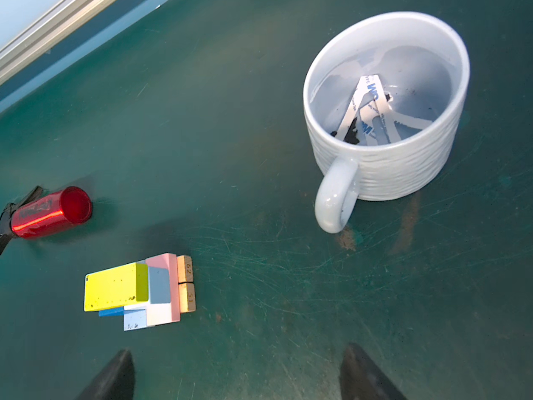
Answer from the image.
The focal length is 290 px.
> Suppose the image is mirrored so that its top and bottom trade places. Is the red bottle near x=49, y=217 then on the right or left side?
Left
> With equal real widths, which would appear wider in the image: the red bottle near x=49, y=217 or the white mug?
The white mug
> If the camera moved only as far as the yellow-green block near x=117, y=285 is away, would it still fall short of the red bottle near x=49, y=217?
Yes
> Suppose you tipped the photo onto its side so its top edge faced right. Which of the yellow-green block near x=117, y=285 or the red bottle near x=49, y=217 would sit nearer the left edge?
The yellow-green block
> To stop the yellow-green block near x=117, y=285 from being pushed sideways into the white mug, which side of the yellow-green block near x=117, y=285 should a stopper go on, right or left, as the camera sees it?
Right
> If the photo is rotated 180 degrees, on which side of the red bottle near x=49, y=217 does the white mug appear, right or left?
Left
